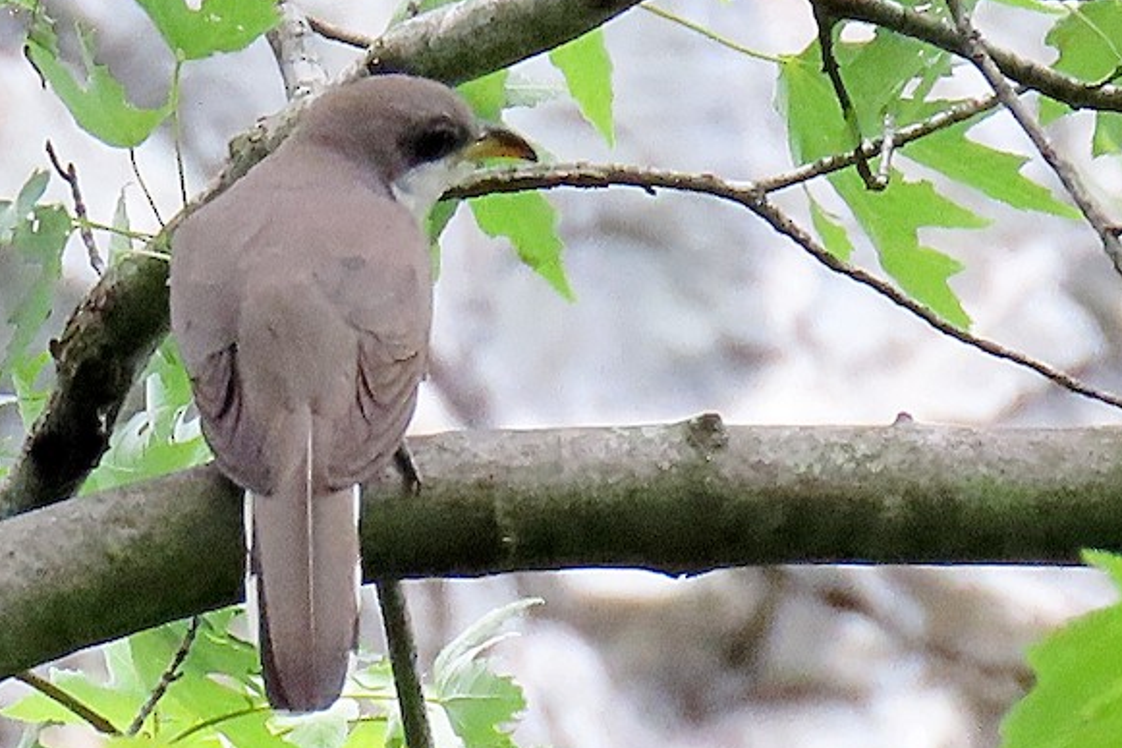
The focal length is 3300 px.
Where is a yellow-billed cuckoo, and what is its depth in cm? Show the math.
Location: (317, 345)
Endpoints: (271, 702), (360, 80)
Apparent size = √((360 - 271)² + (702 - 80)²) = 628 px
Physical size ≈ 26.1 cm
Distance = focal length · physical size / apparent size = 3300 · 26.1 / 628 = 137.1 cm
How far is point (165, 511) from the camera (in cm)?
114.4
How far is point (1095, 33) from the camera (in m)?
1.439
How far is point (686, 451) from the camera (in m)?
1.111
